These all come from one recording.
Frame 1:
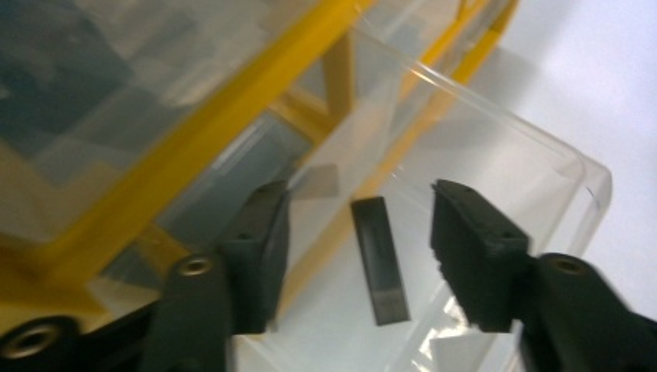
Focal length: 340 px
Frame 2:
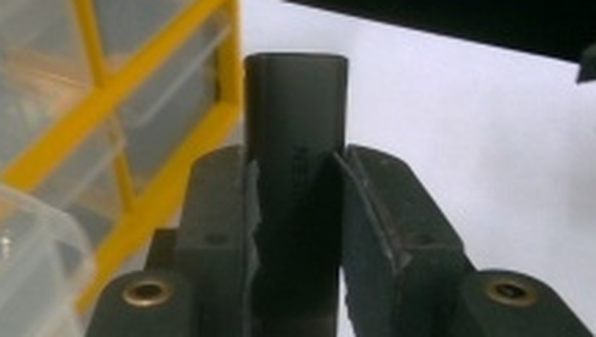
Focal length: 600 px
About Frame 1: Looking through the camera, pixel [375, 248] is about 0.16 m away.
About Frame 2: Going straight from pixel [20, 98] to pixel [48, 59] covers 0.02 m.
